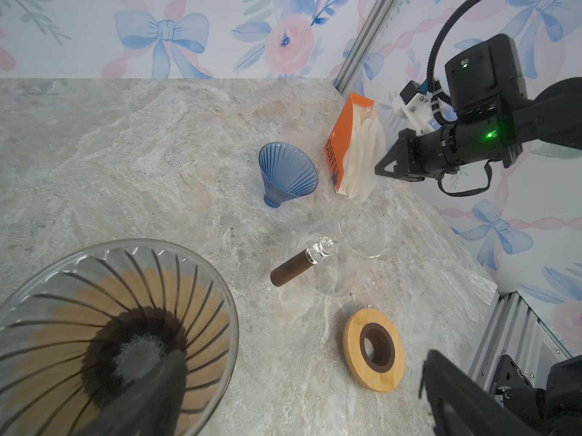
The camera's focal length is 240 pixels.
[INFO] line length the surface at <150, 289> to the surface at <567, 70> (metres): 0.725
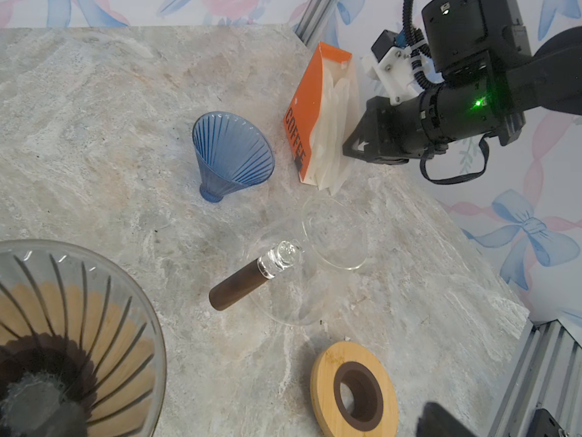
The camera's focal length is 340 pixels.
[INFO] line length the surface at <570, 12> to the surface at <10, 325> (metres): 0.735
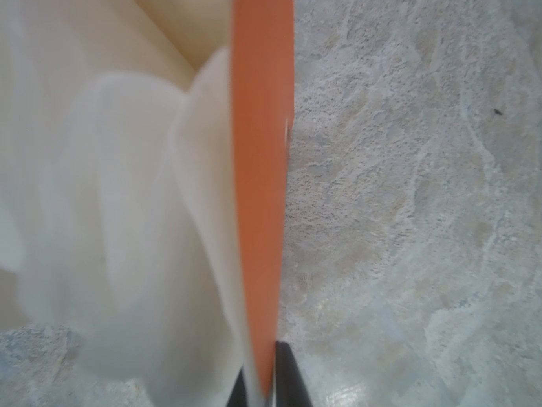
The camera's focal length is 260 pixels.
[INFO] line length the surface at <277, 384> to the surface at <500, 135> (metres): 0.180
